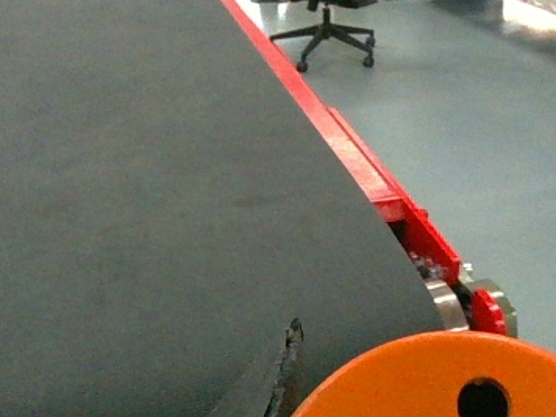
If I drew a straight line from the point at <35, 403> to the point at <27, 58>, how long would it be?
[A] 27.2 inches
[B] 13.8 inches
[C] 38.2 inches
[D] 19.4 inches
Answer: A
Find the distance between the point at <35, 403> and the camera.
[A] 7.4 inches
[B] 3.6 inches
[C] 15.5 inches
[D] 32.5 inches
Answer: C
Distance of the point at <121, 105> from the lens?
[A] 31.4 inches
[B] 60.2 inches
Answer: A
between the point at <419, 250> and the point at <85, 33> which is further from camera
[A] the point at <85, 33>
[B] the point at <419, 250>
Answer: A
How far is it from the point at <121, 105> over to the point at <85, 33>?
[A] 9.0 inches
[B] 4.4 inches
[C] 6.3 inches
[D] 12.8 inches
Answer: D
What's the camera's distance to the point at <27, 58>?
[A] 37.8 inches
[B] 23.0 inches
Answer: A
